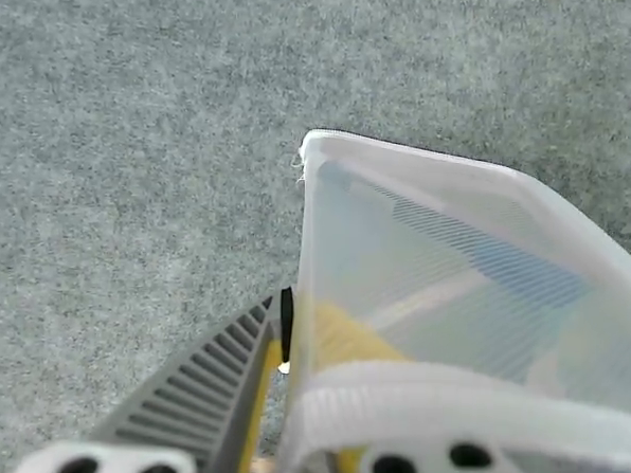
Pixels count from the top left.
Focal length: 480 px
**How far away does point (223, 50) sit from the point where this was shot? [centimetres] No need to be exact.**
22 cm.

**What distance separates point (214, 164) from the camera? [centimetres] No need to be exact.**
23 cm.

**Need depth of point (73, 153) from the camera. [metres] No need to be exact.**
0.22 m.

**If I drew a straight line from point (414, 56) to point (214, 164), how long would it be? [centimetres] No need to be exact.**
11 cm.

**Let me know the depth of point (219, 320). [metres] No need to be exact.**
0.24 m.

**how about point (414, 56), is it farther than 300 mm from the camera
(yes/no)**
No.

